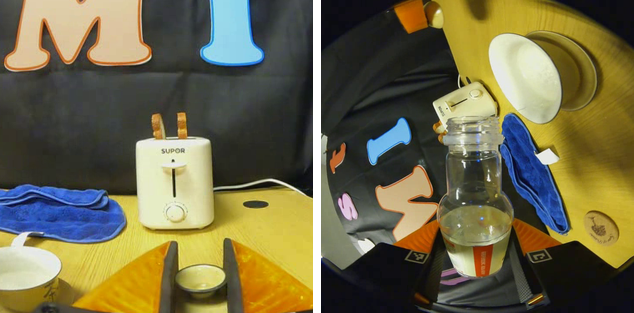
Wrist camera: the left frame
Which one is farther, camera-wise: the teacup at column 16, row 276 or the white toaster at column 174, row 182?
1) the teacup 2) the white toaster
2
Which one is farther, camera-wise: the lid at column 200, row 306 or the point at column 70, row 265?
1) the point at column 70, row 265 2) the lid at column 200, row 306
1
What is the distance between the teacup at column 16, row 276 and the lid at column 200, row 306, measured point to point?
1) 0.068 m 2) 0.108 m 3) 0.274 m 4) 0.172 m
4
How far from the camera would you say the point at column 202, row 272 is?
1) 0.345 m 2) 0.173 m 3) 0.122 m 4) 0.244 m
3
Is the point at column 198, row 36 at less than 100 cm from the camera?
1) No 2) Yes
2
